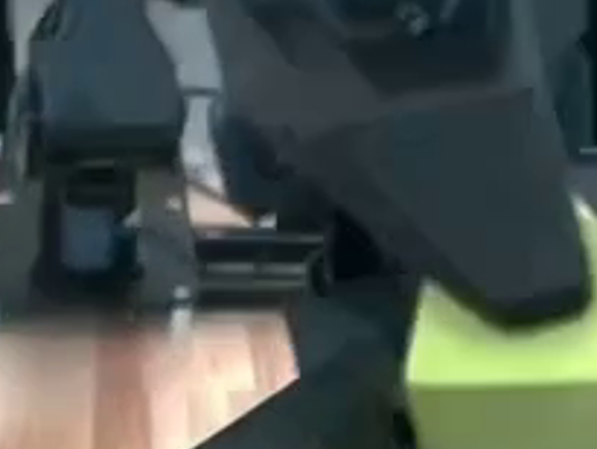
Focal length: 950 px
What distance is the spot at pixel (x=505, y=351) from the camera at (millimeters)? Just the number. 94
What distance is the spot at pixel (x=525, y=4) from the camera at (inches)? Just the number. 5.1
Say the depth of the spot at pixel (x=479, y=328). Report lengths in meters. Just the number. 0.098
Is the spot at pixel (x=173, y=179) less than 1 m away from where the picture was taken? Yes.
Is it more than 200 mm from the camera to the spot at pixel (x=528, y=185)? No.
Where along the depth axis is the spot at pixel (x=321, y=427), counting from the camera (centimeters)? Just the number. 8.3
